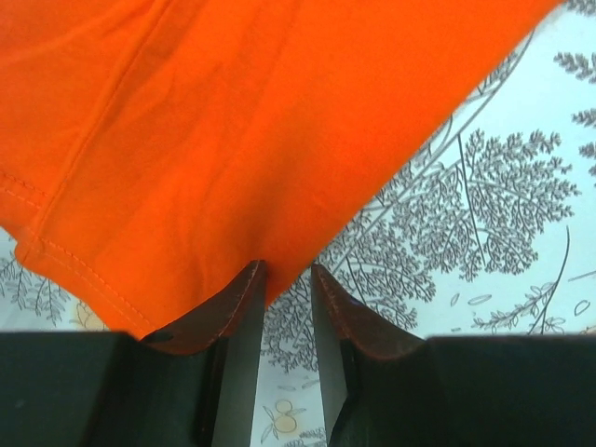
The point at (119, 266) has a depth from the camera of 0.155 m.
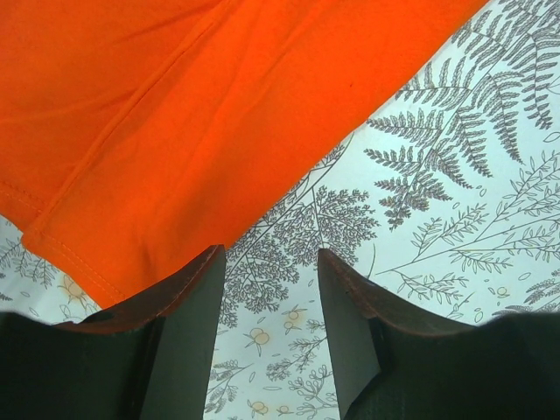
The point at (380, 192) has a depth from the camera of 0.207 m.
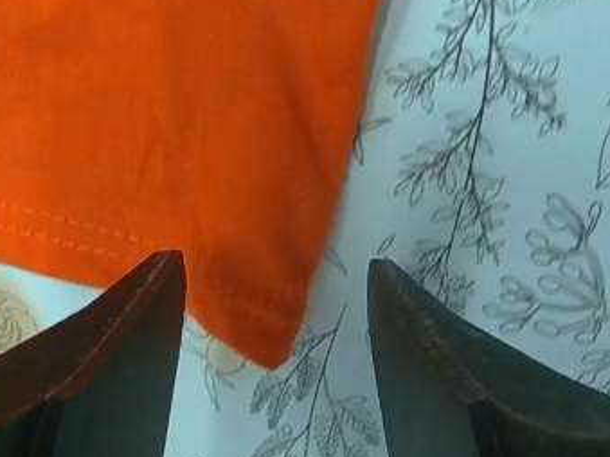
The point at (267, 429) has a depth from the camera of 0.192 m.
